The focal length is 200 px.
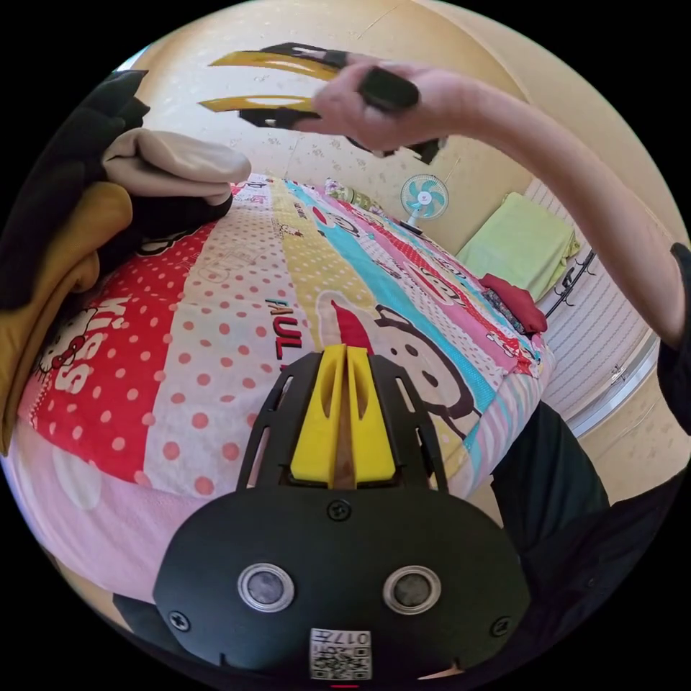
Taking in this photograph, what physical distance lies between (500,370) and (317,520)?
1.242 feet

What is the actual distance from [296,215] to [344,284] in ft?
1.149

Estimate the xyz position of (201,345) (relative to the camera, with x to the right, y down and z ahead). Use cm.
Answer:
(-10.4, -0.5, 12.0)

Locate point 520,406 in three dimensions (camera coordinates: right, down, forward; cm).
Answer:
(29.3, 9.3, 26.6)

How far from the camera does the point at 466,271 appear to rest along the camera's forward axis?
44.01 inches

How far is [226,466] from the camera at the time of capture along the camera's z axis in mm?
82

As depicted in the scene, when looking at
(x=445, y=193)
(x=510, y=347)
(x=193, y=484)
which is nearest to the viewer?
(x=193, y=484)

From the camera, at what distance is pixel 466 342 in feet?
1.077

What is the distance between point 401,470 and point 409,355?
0.170 metres

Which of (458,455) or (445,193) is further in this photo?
(445,193)

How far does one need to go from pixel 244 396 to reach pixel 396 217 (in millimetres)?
1888

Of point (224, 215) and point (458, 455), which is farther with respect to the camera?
point (224, 215)

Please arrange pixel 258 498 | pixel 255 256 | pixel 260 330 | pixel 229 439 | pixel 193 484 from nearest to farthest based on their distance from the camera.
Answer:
pixel 258 498
pixel 193 484
pixel 229 439
pixel 260 330
pixel 255 256

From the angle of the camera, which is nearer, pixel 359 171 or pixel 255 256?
pixel 255 256

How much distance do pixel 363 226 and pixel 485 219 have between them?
217.8cm

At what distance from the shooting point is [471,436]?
0.176m

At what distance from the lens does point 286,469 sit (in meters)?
0.062

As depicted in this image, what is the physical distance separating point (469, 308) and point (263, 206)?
0.649 meters

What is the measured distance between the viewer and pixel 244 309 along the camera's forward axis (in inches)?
6.41

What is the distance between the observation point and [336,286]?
0.261 meters

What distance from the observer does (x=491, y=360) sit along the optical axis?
1.047ft

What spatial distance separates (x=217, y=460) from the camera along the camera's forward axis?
3.21 inches

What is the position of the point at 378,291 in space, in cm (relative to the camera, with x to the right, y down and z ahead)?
(4.7, -9.4, 30.7)
